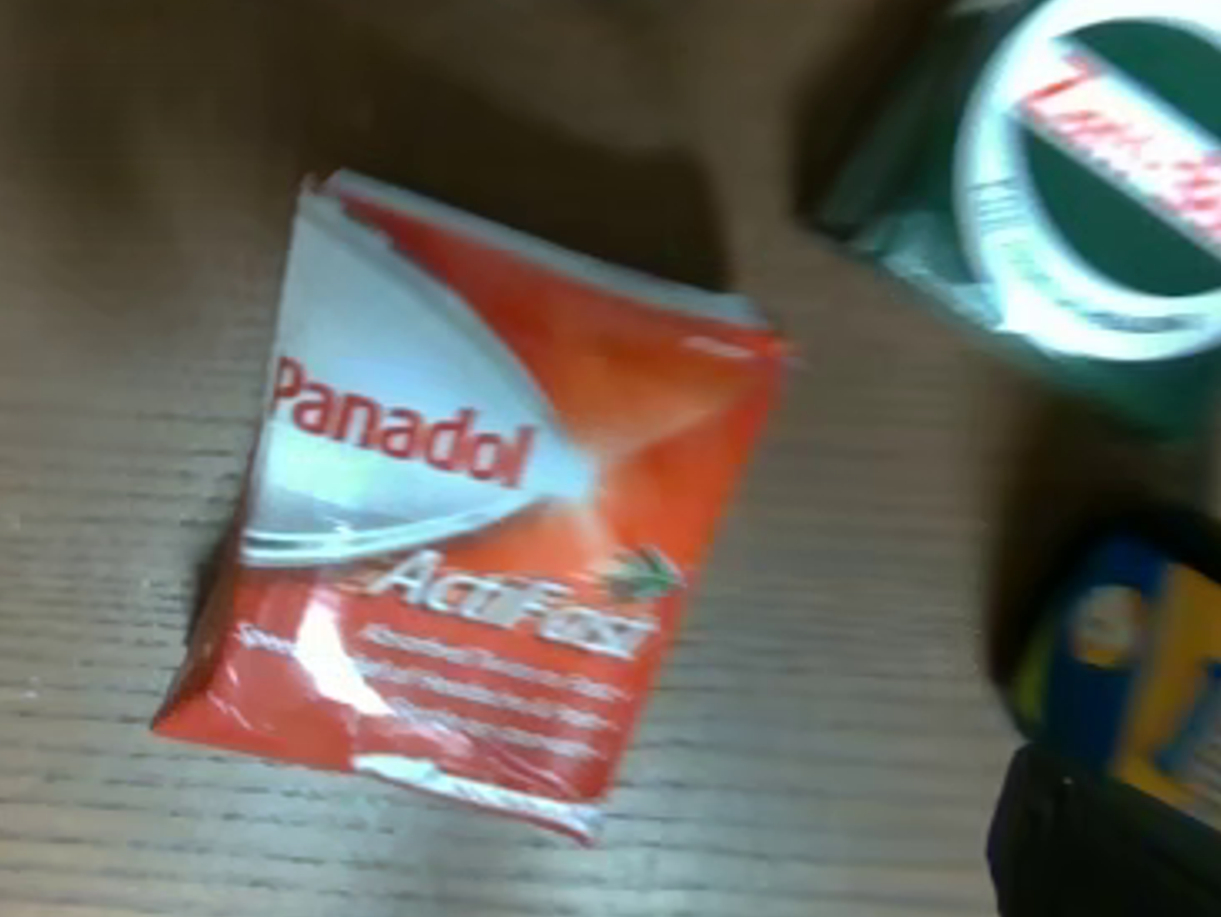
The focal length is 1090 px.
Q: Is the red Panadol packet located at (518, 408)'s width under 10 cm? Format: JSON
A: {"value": true}
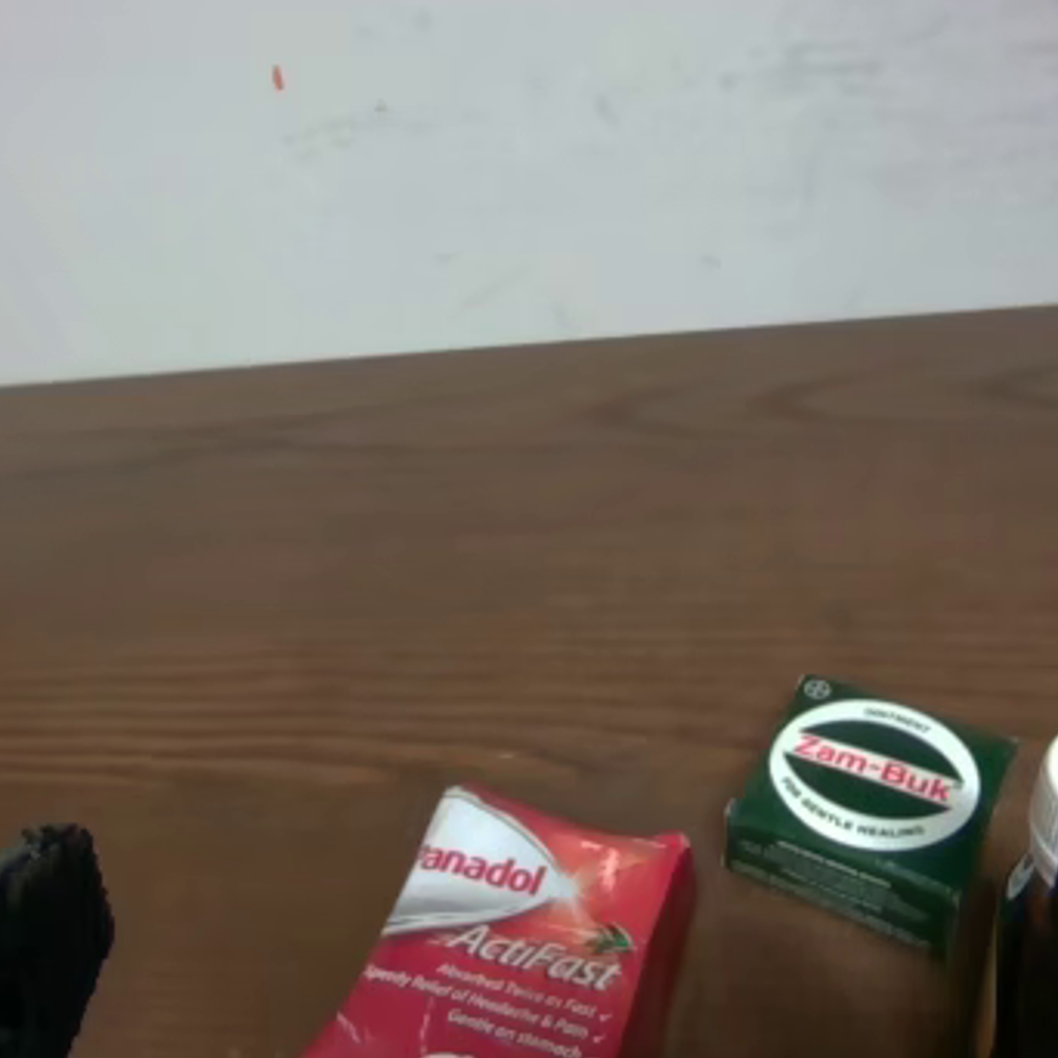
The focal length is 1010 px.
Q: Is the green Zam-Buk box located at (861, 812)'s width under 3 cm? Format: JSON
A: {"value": false}
